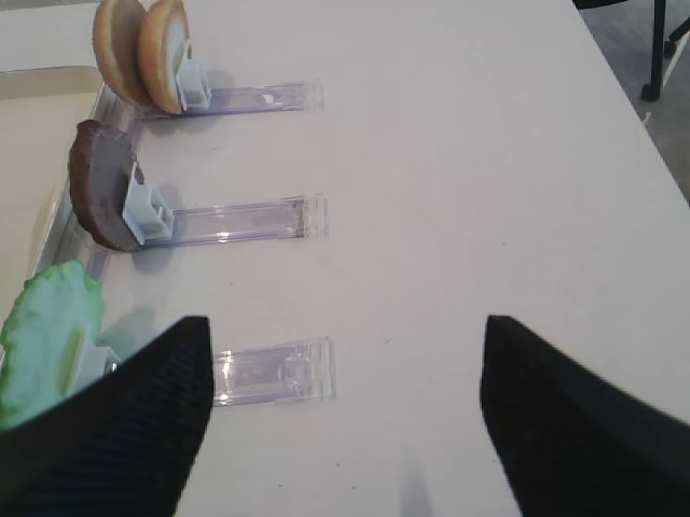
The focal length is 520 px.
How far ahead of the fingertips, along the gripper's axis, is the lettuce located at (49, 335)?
About 13.5 cm.
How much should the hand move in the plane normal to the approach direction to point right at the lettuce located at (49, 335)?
It's 15.4 cm left and 7.9 cm down.
